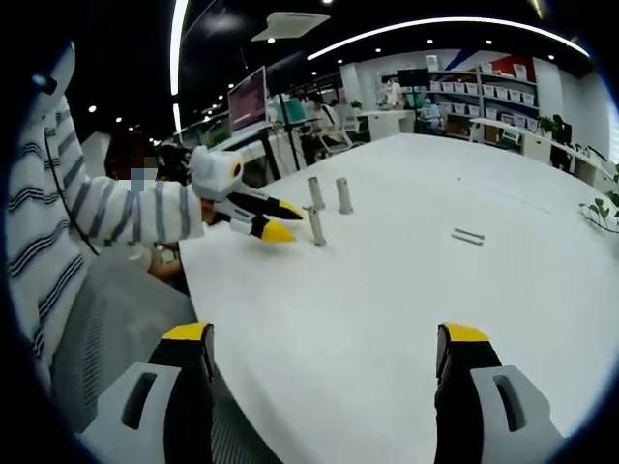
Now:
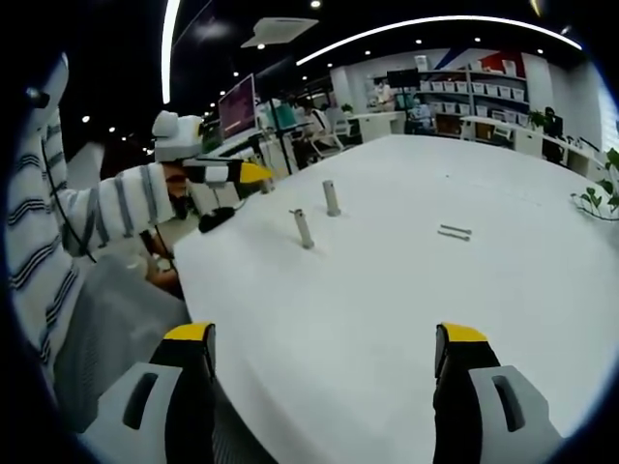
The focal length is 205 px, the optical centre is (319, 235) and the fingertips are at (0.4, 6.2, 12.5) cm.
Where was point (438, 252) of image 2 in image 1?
[451, 257]
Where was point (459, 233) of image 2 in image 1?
[473, 238]
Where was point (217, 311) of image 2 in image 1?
[222, 307]
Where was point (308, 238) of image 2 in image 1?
[320, 236]
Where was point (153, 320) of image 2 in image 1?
[156, 315]
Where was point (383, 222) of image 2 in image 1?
[396, 223]
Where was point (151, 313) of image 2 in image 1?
[154, 308]
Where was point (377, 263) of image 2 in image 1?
[390, 265]
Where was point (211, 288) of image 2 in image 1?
[217, 284]
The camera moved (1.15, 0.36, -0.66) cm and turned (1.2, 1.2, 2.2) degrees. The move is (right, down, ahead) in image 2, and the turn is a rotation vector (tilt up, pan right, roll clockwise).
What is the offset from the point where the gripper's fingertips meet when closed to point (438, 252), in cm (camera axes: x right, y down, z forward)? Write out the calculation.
Same point in image 1: (451, 257)
Lens distortion: too large to triangulate
Estimated depth ≈ 23.9 cm
Right of the camera ≈ 15.9 cm
Down from the camera ≈ 2.3 cm
From the fingertips = (right, down, depth) - fingertips = (15.9, 2.3, 23.9) - (0.4, 6.2, 12.5) = (15.5, -3.9, 11.4) cm
Would closing now pinch that exact spot? no
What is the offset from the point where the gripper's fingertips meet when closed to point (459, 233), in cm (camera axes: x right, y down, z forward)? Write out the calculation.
Same point in image 1: (473, 238)
Lens distortion: too large to triangulate
Estimated depth ≈ 25.7 cm
Right of the camera ≈ 21.3 cm
Down from the camera ≈ -0.4 cm
From the fingertips = (right, down, depth) - fingertips = (21.3, -0.4, 25.7) - (0.4, 6.2, 12.5) = (20.9, -6.6, 13.2) cm
Would closing now pinch that exact spot? no
